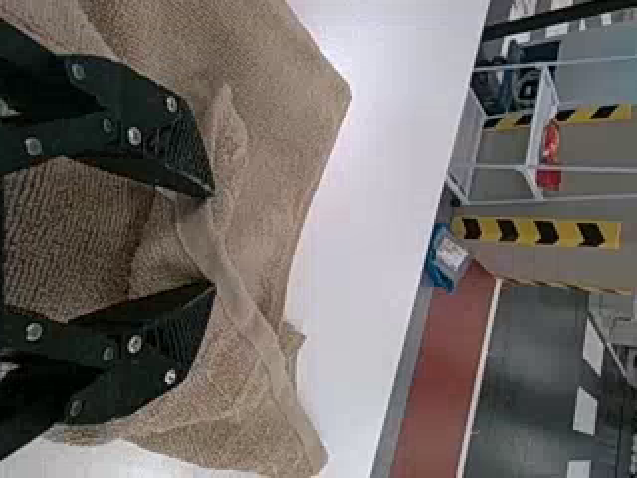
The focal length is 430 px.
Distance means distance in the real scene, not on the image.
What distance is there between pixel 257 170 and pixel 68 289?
119 millimetres

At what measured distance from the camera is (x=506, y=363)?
312.8 centimetres

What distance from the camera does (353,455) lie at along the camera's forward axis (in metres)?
0.383

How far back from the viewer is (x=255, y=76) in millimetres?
264

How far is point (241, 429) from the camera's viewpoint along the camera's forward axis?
10.57 inches

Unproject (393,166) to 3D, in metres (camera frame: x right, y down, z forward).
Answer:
(0.072, -0.070, 0.408)

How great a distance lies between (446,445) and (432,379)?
0.493 metres

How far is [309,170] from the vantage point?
11.84 inches

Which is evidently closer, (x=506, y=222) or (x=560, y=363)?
(x=506, y=222)

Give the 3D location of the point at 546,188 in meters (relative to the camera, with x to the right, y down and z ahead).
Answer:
(1.030, -0.230, 1.847)

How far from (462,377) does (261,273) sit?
2.545 meters

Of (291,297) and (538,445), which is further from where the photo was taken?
(538,445)

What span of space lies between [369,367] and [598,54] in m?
2.405

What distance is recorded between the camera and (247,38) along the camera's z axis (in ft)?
0.843

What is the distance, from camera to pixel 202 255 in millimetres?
232

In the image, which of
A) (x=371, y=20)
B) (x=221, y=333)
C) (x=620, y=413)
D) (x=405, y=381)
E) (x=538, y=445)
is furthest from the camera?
(x=620, y=413)

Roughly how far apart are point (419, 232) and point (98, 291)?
0.309 metres

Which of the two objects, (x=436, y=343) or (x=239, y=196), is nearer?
(x=239, y=196)

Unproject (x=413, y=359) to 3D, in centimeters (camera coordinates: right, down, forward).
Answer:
(46.0, 58.2, 205.1)

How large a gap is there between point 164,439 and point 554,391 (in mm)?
5093

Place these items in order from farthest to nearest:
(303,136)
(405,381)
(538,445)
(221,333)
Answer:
(538,445) → (405,381) → (303,136) → (221,333)

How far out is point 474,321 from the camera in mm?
2612

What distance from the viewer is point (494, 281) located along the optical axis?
9.297ft
